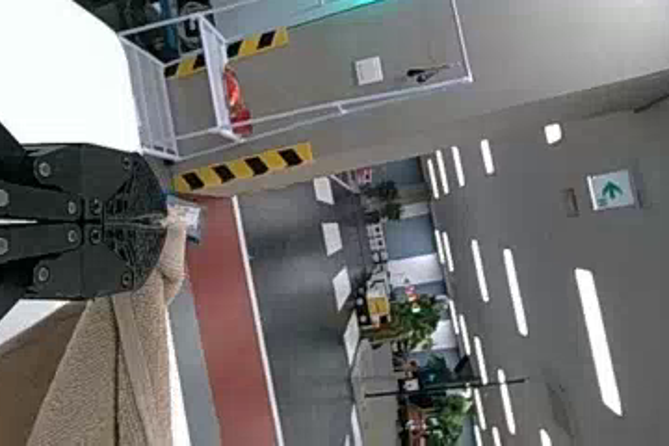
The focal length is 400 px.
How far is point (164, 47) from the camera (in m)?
2.25
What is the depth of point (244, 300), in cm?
295.0
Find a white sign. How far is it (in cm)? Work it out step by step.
Location: (612, 190)
Edges: (609, 174), (614, 207)
Span in the image = √((614 - 609)² + (207 - 174)²) = 33 px
Physical span ≈ 21.4 cm
Distance = focal length × physical span / span in the image = 400 × 21.4 / 33 = 259.4 cm
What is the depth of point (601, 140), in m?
2.87
